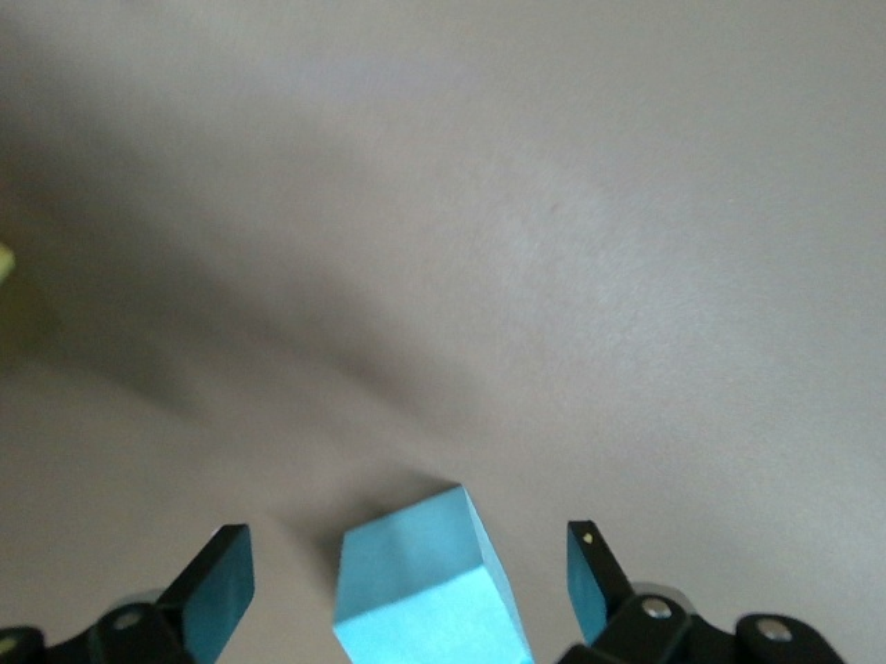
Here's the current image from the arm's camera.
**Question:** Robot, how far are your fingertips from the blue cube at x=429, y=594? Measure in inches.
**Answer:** Around 1.9 in, I'd say.

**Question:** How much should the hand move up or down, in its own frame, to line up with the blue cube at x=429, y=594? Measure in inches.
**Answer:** Shift 1.5 in down.

